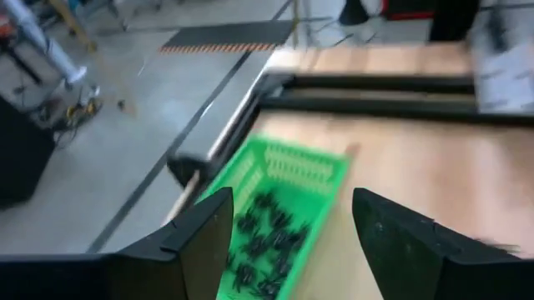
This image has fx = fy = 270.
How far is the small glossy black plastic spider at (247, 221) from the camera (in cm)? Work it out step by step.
Real size ≈ 2.2 cm
Edge pixels: (239, 228), (255, 216)
Size in the image = √((255 - 239)² + (228 - 216)²) = 20 px
Distance from the camera = focal length × real size / size in the image = 270 × 2.2 / 20 = 29.7 cm
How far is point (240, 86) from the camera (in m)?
2.056
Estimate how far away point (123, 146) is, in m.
1.917
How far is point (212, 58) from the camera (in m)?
2.463
